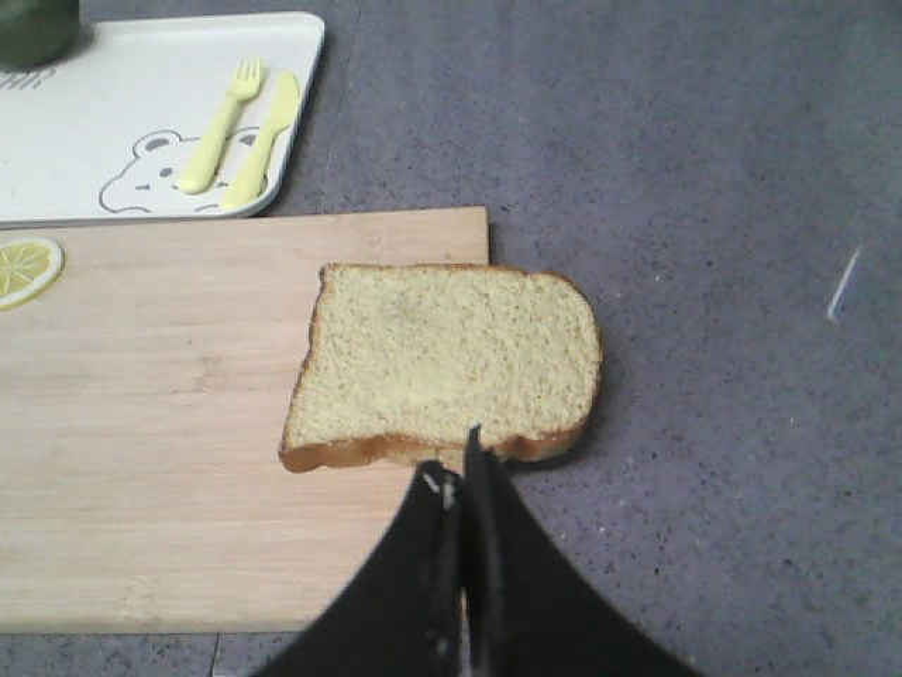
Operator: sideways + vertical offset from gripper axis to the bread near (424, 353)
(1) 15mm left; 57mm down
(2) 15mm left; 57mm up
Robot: (1) 15mm left; 57mm down
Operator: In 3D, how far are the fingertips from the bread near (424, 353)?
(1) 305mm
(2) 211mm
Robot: (2) 211mm
